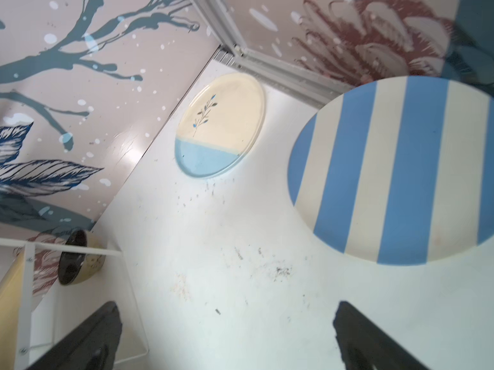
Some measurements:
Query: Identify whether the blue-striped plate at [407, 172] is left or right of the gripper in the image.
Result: For the blue-striped plate at [407, 172], it's right.
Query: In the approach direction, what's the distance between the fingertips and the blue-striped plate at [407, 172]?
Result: About 14.3 cm, forward only.
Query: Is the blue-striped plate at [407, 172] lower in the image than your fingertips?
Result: No.
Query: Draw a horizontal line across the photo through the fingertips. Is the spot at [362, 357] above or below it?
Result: In the photo, the spot at [362, 357] is below the fingertips.
